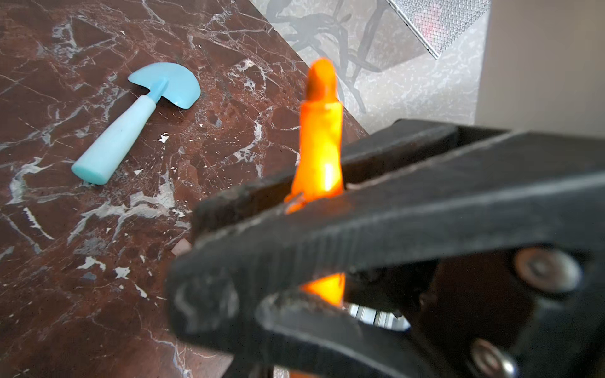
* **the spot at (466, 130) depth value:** 2.4 in
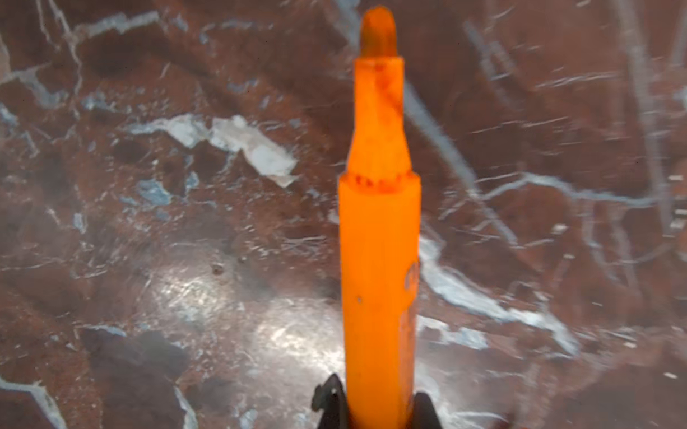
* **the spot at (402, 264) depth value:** 2.6 in
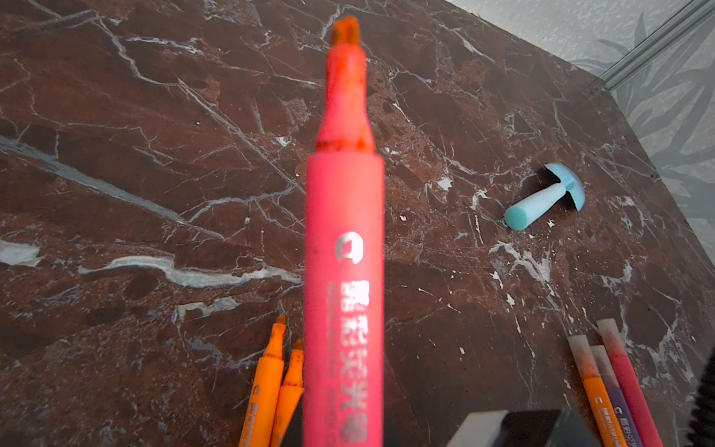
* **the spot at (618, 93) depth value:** 30.9 in
